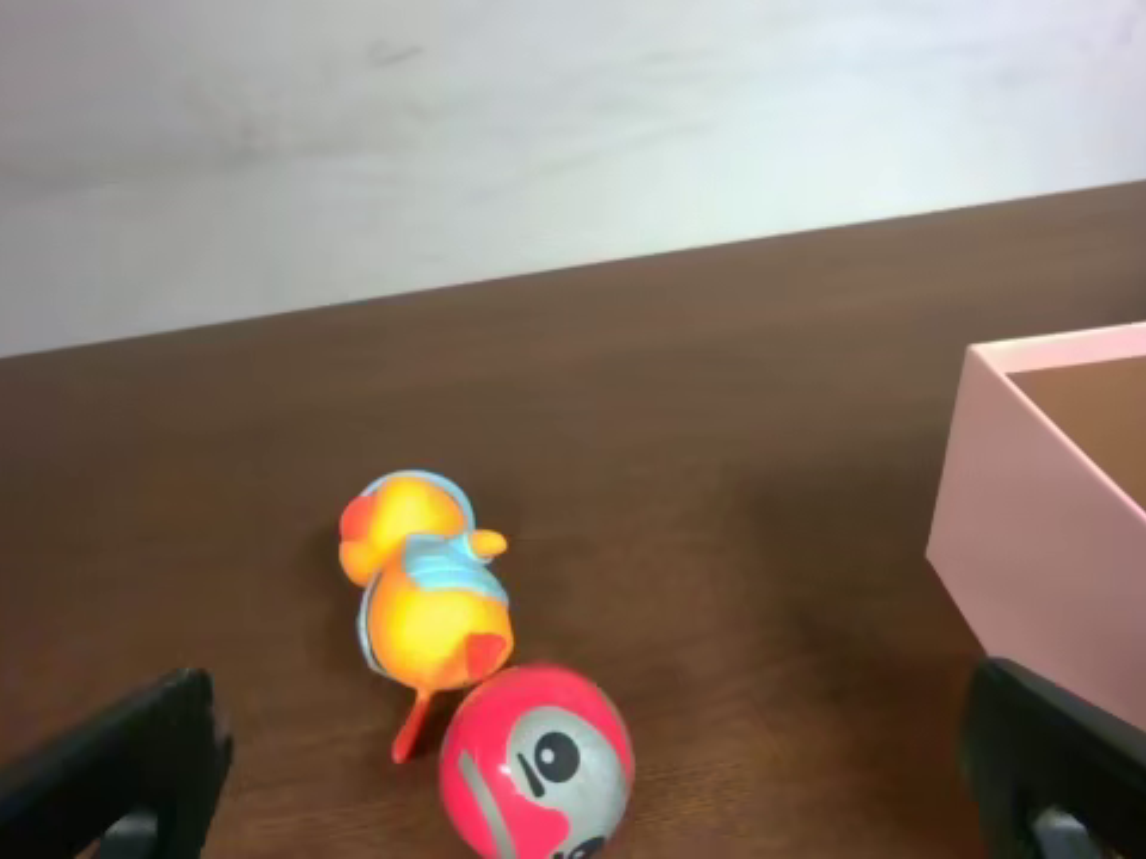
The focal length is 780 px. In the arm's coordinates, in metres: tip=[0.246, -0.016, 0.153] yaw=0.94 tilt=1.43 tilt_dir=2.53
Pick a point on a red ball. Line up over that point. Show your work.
Red ball: pixel (538, 762)
Going straight down, the gripper lands: below the picture
Error right in the picture ≈ -0.027 m
Error up in the picture ≈ 0.064 m
Picture right, in the arm's axes = (cos(yaw), sin(yaw)) = (cos(0.94), sin(0.94)) = (0.590, 0.808)
Picture up, in the arm's axes = (-sin(yaw), cos(yaw)) = (-0.808, 0.590)
Move = error right × picture right + error up × picture up = -0.027 × (0.590, 0.808) + 0.064 × (-0.808, 0.590) = (-0.068, 0.016) m
Target = tip + move = (0.246, -0.016) + (-0.068, 0.016) = (0.178, 0.000) m
Distance to move = √((-0.068)² + 0.016²) = 0.070 m
Lined up before the move (within 0.02 m)? 0.070 ≥ 0.02, so no
